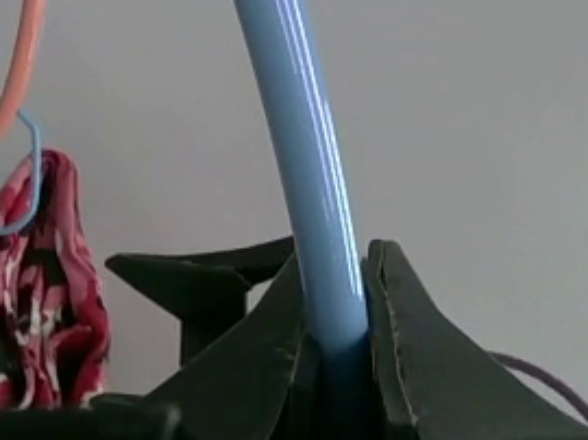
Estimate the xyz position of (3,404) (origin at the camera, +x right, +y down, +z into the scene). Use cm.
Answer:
(-22.3, 14.0, 67.9)

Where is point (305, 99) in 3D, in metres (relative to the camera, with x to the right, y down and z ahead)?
(0.001, -0.013, 0.091)

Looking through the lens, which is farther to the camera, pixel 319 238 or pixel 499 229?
pixel 499 229

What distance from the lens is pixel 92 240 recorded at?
3.262 ft

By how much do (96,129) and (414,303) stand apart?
0.919 meters

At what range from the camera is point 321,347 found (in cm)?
10.0

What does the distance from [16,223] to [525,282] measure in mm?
533

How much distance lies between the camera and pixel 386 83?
37.36 inches

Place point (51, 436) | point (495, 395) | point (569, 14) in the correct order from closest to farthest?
point (51, 436) < point (495, 395) < point (569, 14)

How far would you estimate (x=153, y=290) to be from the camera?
0.547 metres

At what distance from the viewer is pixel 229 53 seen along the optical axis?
0.970 m

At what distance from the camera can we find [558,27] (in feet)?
3.033

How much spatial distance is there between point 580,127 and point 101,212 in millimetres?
551

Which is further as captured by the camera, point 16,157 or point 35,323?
point 16,157

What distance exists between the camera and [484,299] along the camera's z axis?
3.091ft

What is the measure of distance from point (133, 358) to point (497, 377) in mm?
922

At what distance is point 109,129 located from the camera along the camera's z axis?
3.247 feet

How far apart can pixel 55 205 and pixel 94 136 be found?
7.89 inches

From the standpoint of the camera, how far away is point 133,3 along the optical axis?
983 millimetres

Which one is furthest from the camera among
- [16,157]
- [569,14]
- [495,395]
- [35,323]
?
[16,157]

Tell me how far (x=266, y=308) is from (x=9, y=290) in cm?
68.2

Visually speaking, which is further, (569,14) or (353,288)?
(569,14)

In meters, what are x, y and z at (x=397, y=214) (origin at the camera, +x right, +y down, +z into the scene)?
(0.116, -0.007, 0.952)
